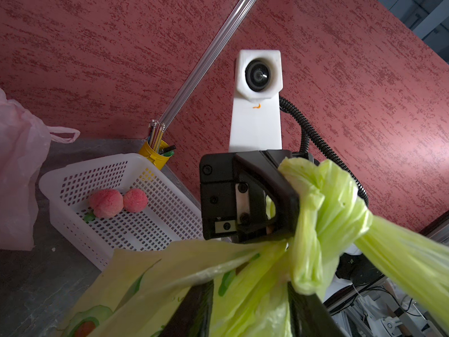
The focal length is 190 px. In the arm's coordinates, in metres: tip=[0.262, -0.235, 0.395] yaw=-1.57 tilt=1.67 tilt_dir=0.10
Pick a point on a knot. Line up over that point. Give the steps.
Knot: pixel (330, 216)
Where the gripper would land: (250, 274)
Error right in the image ≈ 0.000 m
Error up in the image ≈ -0.008 m, after correcting for the viewing angle (in raw pixels, the point is above the landing spot)
Image right, in the arm's axes = (cos(yaw), sin(yaw)) = (cos(-1.57), sin(-1.57)) = (0.001, -1.000)
Image up, in the arm's axes = (-sin(yaw), cos(yaw)) = (1.000, 0.001)
Move = error right × image right + error up × image up = 0.000 × (0.001, -1.000) + (-0.008) × (1.000, 0.001) = (-0.008, 0.000) m
Goal = tip + move = (0.262, -0.235) + (-0.008, 0.000) = (0.254, -0.235) m
Distance to move = √((-0.008)² + 0.000²) = 0.008 m
Lined up to begin with (within 0.02 m)? 0.008 < 0.02, so yes
